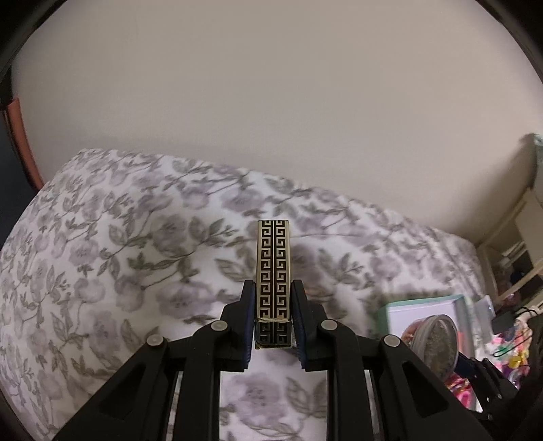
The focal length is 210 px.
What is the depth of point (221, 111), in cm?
34.2
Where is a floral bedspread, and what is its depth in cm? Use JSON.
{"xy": [118, 254], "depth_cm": 25.8}
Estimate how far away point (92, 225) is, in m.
0.277
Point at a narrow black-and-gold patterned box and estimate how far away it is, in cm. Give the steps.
Position in the image: (273, 271)
Opposite edges: (256, 284), (290, 283)
Size in pixels = √((290 − 256)² + (284 − 283)²) = 34 px
Actual size ≈ 1.9 cm
Depth = focal length × actual size / size in pixels = 210 × 1.9 / 34 = 11.7 cm
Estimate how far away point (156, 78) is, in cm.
29.1
